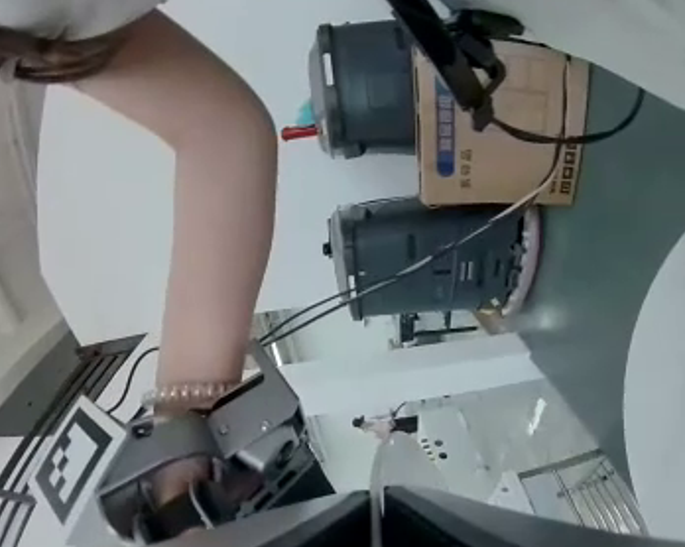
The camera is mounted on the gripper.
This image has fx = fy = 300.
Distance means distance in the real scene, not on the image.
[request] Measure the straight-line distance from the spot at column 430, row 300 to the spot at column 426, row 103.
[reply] 0.94 m
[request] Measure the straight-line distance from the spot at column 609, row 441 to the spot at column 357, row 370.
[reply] 1.25 m
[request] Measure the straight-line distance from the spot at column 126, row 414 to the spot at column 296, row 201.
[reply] 1.76 m
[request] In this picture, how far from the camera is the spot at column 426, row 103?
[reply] 1.03 m
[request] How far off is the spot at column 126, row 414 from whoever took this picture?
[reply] 1.44 m
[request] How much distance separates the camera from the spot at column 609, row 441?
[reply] 0.79 m
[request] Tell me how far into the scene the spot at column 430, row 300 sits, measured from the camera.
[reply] 1.55 m
